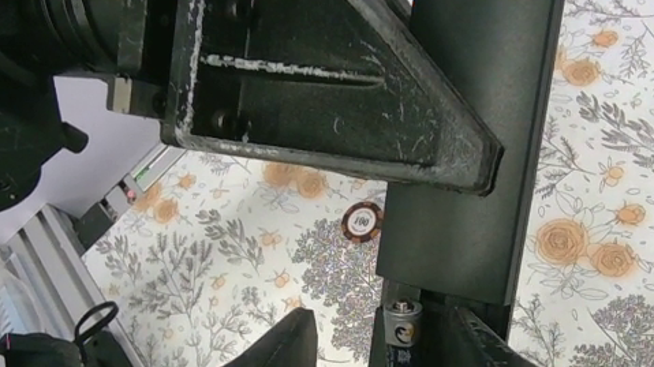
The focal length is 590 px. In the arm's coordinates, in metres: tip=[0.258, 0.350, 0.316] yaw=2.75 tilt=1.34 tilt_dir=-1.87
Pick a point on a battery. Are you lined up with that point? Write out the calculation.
Battery: pixel (403, 313)
Going straight down, the gripper lands at: (387, 327)
Error right in the image ≈ 0.005 m
Error up in the image ≈ 0.003 m
Image right, in the arm's axes = (cos(yaw), sin(yaw)) = (cos(2.75), sin(2.75)) = (-0.924, 0.382)
Image up, in the arm's axes = (-sin(yaw), cos(yaw)) = (-0.382, -0.924)
Move = error right × image right + error up × image up = 0.005 × (-0.924, 0.382) + 0.003 × (-0.382, -0.924) = (-0.006, -0.001) m
Target = tip + move = (0.258, 0.350) + (-0.006, -0.001) = (0.252, 0.349) m
Length of the move = √((-0.006)² + (-0.001)²) = 0.006 m
Lined up (within 0.02 m)? 0.006 < 0.02, so yes
